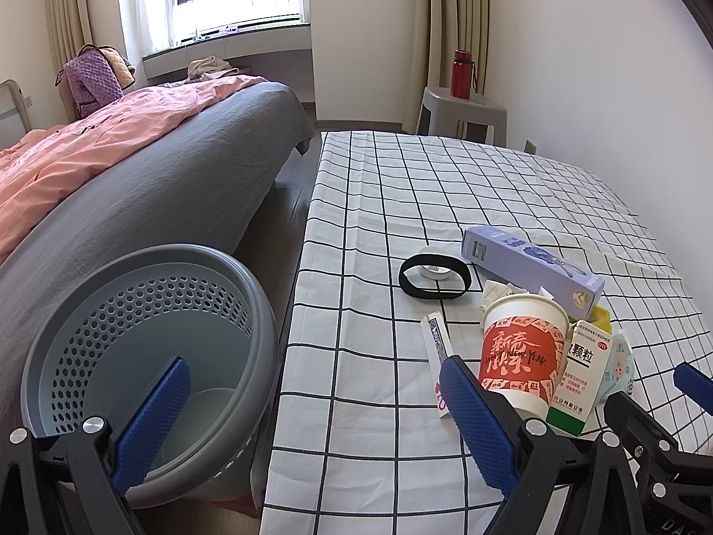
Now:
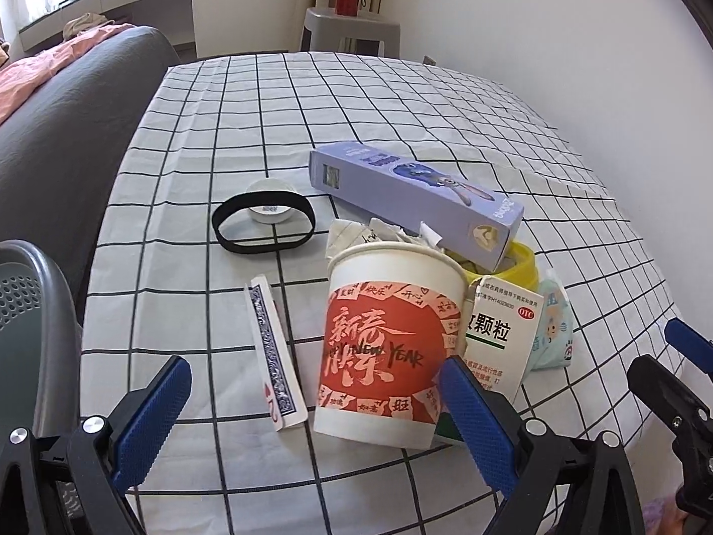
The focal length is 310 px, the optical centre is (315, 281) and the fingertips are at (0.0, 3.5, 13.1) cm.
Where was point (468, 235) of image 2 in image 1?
[569, 298]
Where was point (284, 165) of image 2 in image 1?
[439, 238]
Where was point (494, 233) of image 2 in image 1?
[585, 296]
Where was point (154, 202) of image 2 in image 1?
[345, 247]
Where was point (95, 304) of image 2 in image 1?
[303, 311]
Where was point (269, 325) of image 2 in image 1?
[443, 345]
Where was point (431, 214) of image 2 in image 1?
[547, 282]
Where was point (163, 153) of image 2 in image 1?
[343, 209]
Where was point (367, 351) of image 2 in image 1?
[516, 354]
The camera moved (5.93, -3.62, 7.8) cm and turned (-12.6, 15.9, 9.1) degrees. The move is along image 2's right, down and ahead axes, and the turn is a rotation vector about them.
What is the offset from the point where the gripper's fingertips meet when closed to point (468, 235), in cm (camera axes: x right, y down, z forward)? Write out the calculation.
In image 1: (569, 298)
Lens distortion: large, but it has little effect on this depth
Without the rotation = (569, 298) rotated by (12.6, -15.9, -9.1) degrees = (448, 203)
Shift in y = 203 - 235 = -32 px
Pixels from centre = 203 - 281 = -78 px
Depth = (focal length · move down - pixels from centre · move ahead) / shift = (310 · (-3.62) - (-78) · 7.8) / (-32) = (-1122.2 - (-608.4)) / (-32) = -513.8 / (-32) = 16.1 cm
Right of the camera ≈ 8.9 cm
Down from the camera ≈ -2.6 cm
Offset = (right, down, depth) - fingertips = (8.9, -2.6, 16.1) - (0.0, 3.5, 13.1) = (8.9, -6.1, 3.0) cm
If I closed now, would that point be between the fingertips? no
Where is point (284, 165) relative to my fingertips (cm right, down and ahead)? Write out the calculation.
In image 1: (439, 238)
Lens distortion: too large to triangulate
Estimated depth ≈ 25.5 cm
Right of the camera ≈ -2.6 cm
Down from the camera ≈ -10.0 cm
Offset = (right, down, depth) - fingertips = (-2.6, -10.0, 25.5) - (0.0, 3.5, 13.1) = (-2.6, -13.5, 12.4) cm
If I closed now, would that point be between the fingertips? no
